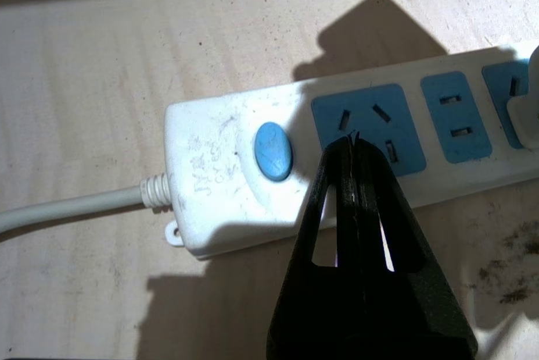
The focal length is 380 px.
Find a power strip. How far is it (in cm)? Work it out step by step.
Pixel: (224, 166)
Edges: (169, 186), (530, 99)
Span in the image = sqrt((530 - 169)^2 + (186 - 99)^2) = 371 px
Physical span ≈ 13.8 cm
Depth = focal length * physical span / span in the image = 380 * 13.8 / 371 = 14.1 cm
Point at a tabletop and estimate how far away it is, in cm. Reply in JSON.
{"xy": [62, 67], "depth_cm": 17.3}
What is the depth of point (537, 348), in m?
0.155
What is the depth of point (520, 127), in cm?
14.0
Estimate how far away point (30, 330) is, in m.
0.143
